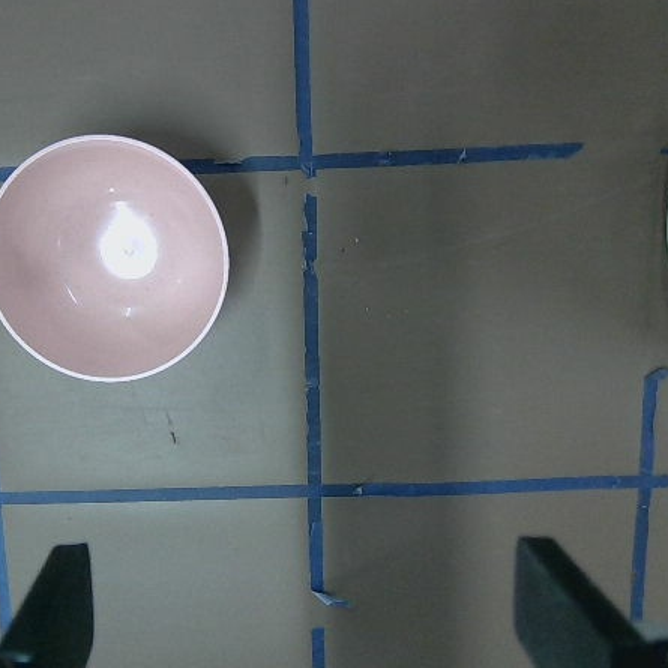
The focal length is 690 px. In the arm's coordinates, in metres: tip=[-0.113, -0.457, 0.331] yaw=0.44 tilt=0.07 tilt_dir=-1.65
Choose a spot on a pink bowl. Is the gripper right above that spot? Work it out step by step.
Pink bowl: pixel (105, 240)
Where the gripper would land: (278, 312)
Offset right in the image ~ -0.119 m
Offset up in the image ~ 0.052 m
Image right, in the arm's axes = (cos(yaw), sin(yaw)) = (cos(0.44), sin(0.44)) = (0.905, 0.426)
Image up, in the arm's axes = (-sin(yaw), cos(yaw)) = (-0.426, 0.905)
Move = offset right * image right + offset up * image up = -0.119 * (0.905, 0.426) + 0.052 * (-0.426, 0.905) = (-0.130, -0.004) m
Goal = tip + move = (-0.113, -0.457) + (-0.130, -0.004) = (-0.243, -0.461) m
Distance to move = sqrt((-0.130)**2 + (-0.004)**2) = 0.130 m
Lined up (within 0.02 m)? 0.130 >= 0.02, so no
